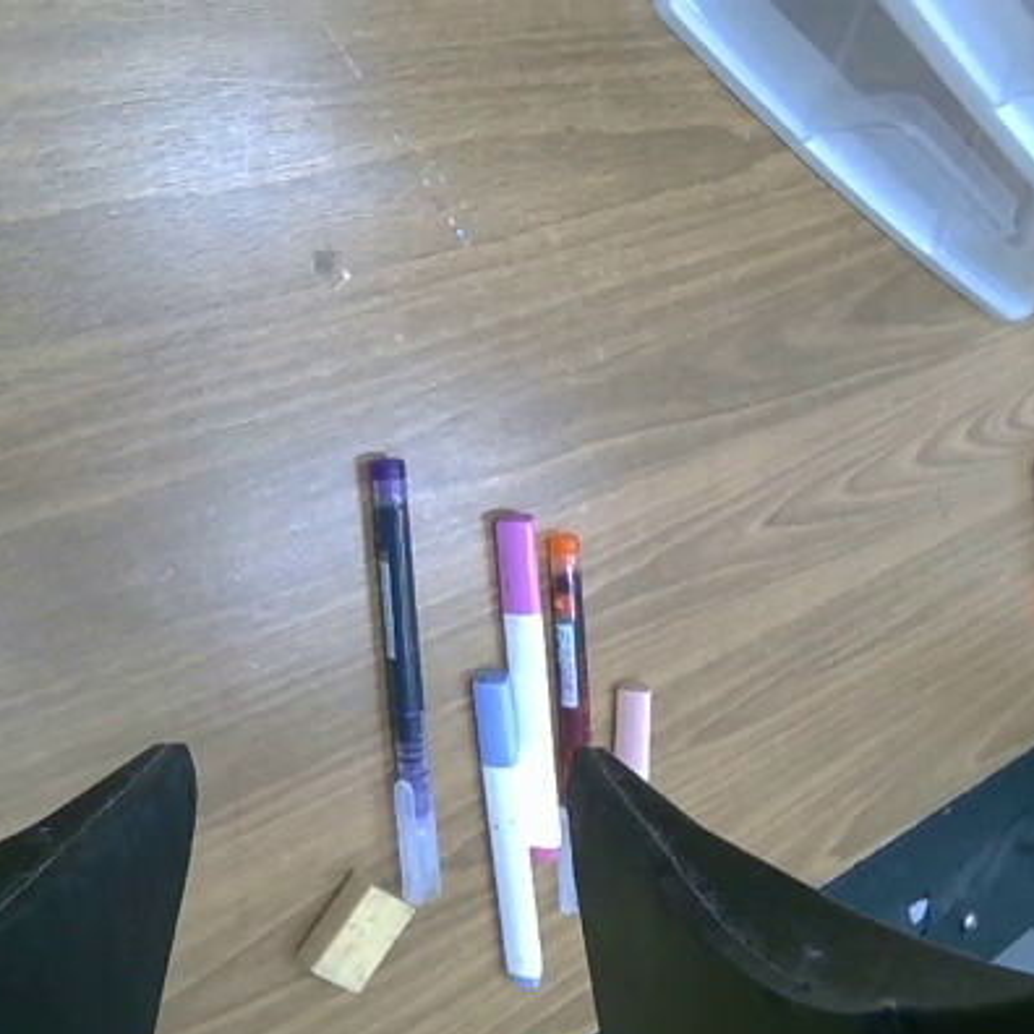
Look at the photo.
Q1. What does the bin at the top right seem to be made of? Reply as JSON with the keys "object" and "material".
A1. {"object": "bin", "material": "plastic"}

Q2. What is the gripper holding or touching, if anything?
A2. The gripper doesn't appear to be holding anything; its dark jaws are open above the table.

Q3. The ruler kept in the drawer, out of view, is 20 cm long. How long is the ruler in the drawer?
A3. 20 cm

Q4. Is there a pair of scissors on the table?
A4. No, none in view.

